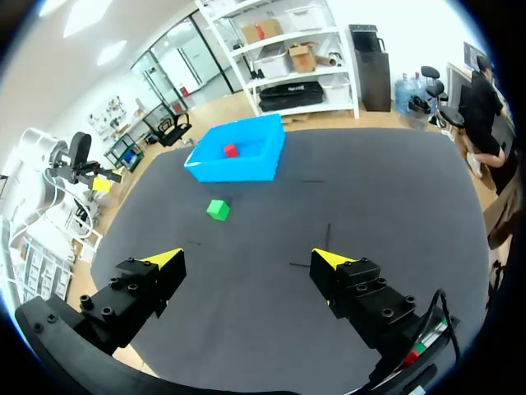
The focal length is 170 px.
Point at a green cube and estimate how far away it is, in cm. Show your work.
Position in the image: (218, 209)
Opposite edges: (209, 205), (228, 214)
Size in the image = sqrt((228 - 209)^2 + (214 - 205)^2) = 21 px
Real size: about 4.4 cm
Depth = focal length * real size / size in the image = 170 * 4.4 / 21 = 35.6 cm
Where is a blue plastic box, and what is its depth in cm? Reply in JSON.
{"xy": [258, 137], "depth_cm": 46.9}
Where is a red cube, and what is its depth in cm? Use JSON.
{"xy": [231, 151], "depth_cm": 45.2}
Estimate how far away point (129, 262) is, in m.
0.061
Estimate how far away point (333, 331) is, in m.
0.156
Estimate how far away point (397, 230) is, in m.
0.199
